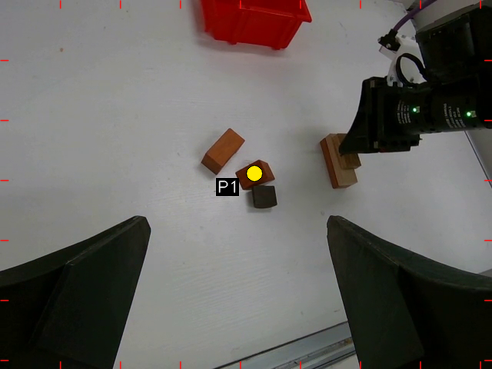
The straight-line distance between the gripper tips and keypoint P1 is 11.4 in.
